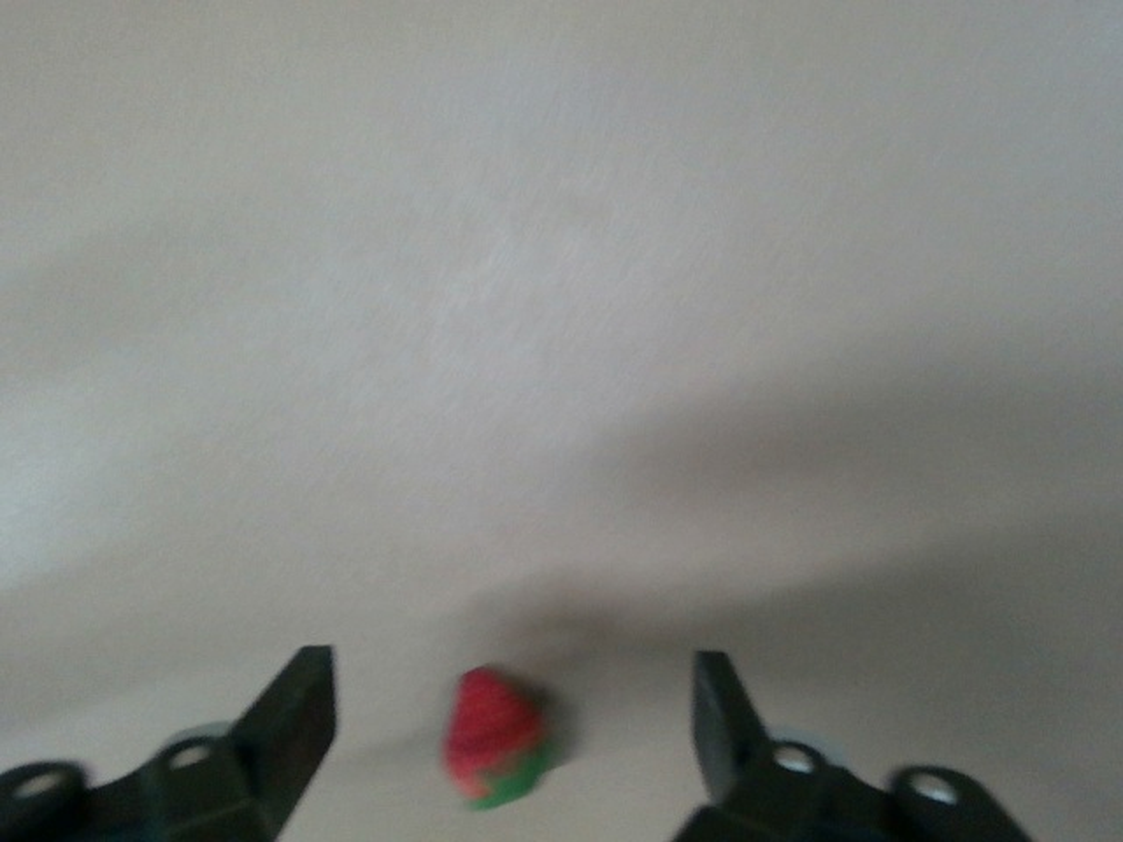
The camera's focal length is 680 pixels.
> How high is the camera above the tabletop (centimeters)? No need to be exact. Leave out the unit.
21
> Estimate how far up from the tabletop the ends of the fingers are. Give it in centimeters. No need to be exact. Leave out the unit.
5
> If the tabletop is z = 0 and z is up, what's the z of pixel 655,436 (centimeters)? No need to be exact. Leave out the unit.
0
